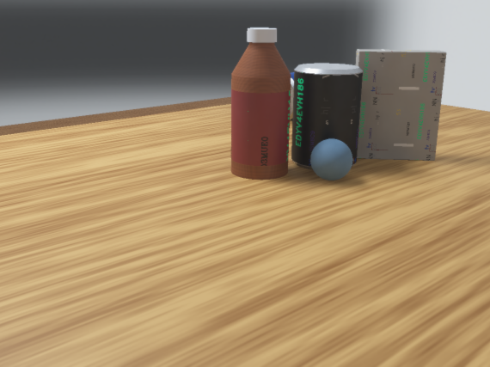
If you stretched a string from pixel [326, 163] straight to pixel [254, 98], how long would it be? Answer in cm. roughly 9.6cm
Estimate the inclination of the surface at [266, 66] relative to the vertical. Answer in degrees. roughly 31°
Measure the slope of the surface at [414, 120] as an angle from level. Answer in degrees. roughly 90°
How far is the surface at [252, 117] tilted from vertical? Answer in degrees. roughly 0°
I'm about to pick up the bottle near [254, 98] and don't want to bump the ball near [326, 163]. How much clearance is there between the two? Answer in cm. roughly 2.6cm
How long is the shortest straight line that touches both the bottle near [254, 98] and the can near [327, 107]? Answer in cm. roughly 1.5cm
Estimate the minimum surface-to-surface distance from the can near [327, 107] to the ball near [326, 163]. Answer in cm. roughly 0.5cm
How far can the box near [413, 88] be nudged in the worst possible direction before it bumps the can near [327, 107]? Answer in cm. roughly 0.5cm
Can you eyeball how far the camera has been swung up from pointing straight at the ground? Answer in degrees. roughly 72°
